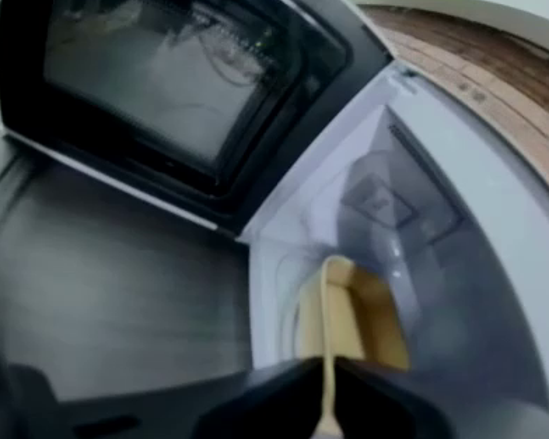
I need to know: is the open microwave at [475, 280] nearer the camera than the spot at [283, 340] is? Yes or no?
No.
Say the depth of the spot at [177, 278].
The photo places the spot at [177, 278] at a depth of 20.5 cm.
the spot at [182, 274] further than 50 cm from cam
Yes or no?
No.
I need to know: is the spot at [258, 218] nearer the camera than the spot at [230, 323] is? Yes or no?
No.
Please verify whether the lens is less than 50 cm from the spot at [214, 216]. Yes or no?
Yes.
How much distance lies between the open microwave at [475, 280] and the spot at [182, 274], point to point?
The 3D distance between the open microwave at [475, 280] and the spot at [182, 274] comes to 37.3 cm.
